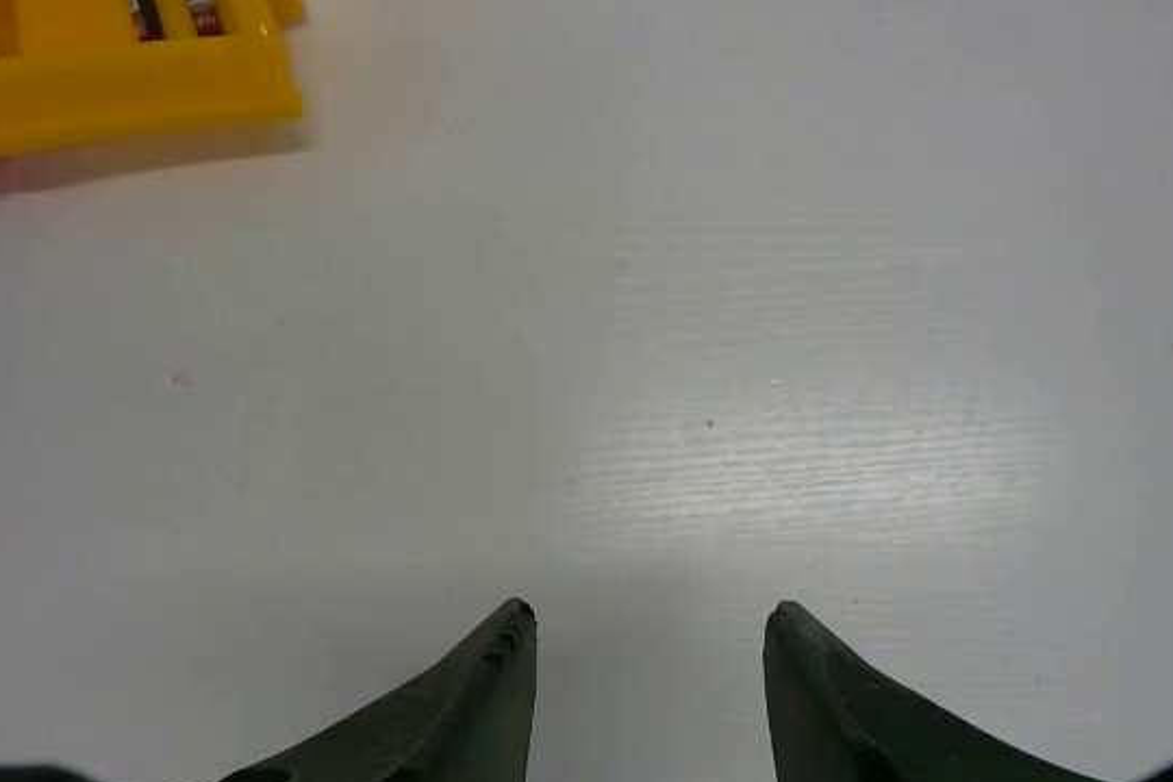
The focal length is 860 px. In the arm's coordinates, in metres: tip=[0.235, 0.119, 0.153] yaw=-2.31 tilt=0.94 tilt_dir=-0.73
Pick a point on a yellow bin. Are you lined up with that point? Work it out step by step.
Yellow bin: at (53, 68)
Spot straight below the gripper: (659, 596)
Offset right in the image ≈ -0.197 m
Offset up in the image ≈ 0.173 m
Image right, in the arm's axes = (cos(yaw), sin(yaw)) = (cos(-2.31), sin(-2.31)) = (-0.674, -0.739)
Image up, in the arm's axes = (-sin(yaw), cos(yaw)) = (0.739, -0.674)
Move = offset right × image right + offset up × image up = -0.197 × (-0.674, -0.739) + 0.173 × (0.739, -0.674) = (0.261, 0.029) m
Goal = tip + move = (0.235, 0.119) + (0.261, 0.029) = (0.496, 0.148) m
Length of the move = √(0.261² + 0.029²) = 0.263 m
Lined up (within 0.02 m)? 0.263 ≥ 0.02, so no
